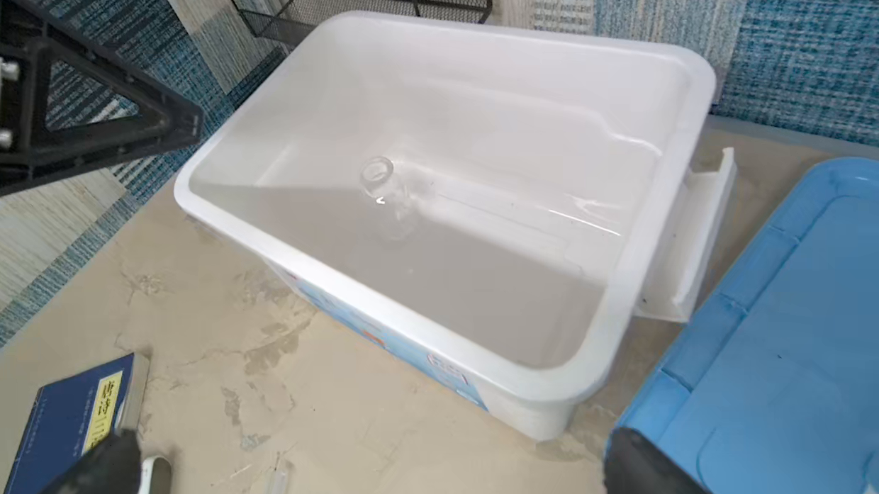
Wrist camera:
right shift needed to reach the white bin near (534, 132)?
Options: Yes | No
Yes
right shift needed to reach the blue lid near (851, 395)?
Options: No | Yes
Yes
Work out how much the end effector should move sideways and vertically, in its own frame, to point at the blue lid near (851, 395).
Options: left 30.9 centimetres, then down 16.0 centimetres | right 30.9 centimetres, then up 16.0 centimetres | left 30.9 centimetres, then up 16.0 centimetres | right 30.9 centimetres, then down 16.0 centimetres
right 30.9 centimetres, then down 16.0 centimetres
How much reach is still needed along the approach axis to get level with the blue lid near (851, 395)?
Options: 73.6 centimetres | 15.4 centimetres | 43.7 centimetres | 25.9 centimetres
15.4 centimetres
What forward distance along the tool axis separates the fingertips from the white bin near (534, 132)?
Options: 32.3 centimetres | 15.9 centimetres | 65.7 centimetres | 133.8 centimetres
32.3 centimetres
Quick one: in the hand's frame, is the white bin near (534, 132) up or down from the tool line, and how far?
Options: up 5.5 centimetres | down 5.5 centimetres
down 5.5 centimetres
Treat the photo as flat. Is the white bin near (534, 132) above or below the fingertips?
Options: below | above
above
